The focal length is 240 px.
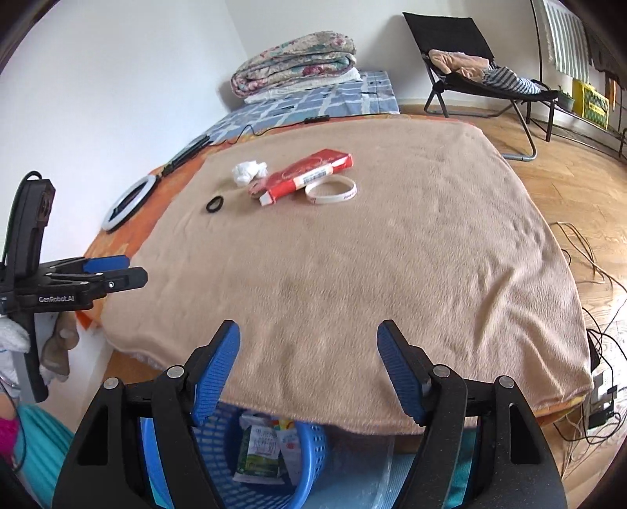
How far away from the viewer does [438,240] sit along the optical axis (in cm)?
23.0

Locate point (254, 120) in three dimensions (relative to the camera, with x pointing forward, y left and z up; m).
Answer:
(0.854, 0.220, 0.573)

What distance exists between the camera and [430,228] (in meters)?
0.244

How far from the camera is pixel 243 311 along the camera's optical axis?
9.42 inches

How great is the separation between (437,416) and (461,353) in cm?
14.3

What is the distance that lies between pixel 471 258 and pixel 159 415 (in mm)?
266

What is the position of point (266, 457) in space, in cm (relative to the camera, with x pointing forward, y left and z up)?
(32.1, 7.6, -35.3)

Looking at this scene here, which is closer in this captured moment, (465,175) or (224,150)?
(465,175)

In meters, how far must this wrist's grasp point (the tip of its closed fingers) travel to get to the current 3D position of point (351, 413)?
0.092

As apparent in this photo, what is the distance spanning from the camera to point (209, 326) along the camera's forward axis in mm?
237

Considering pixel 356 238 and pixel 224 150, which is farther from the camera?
pixel 224 150

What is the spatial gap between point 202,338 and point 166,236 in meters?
0.241

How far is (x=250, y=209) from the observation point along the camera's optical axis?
1.144ft

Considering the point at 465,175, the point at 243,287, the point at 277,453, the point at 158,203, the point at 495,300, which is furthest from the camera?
the point at 158,203

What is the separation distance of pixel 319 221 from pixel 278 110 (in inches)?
32.95

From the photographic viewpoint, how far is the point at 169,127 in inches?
35.35

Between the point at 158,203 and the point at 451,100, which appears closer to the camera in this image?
the point at 158,203

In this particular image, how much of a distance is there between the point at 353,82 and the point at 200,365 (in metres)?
1.398

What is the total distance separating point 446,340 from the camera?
0.557ft

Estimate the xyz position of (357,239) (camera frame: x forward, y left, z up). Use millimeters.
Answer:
(258, -53, 23)

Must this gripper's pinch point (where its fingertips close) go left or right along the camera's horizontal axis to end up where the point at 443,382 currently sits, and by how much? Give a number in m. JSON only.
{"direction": "right", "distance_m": 0.044}

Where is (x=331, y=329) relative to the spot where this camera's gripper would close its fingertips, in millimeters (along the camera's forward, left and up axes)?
(75, -19, -24)

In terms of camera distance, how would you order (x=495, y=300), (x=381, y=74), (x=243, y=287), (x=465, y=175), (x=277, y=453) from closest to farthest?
1. (x=495, y=300)
2. (x=243, y=287)
3. (x=465, y=175)
4. (x=277, y=453)
5. (x=381, y=74)

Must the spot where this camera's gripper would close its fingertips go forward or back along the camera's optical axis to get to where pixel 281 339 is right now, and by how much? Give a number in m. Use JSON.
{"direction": "forward", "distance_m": 0.081}

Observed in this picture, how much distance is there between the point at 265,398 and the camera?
18.0 cm

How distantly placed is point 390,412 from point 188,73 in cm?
156.4

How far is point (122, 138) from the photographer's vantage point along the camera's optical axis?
0.672 metres
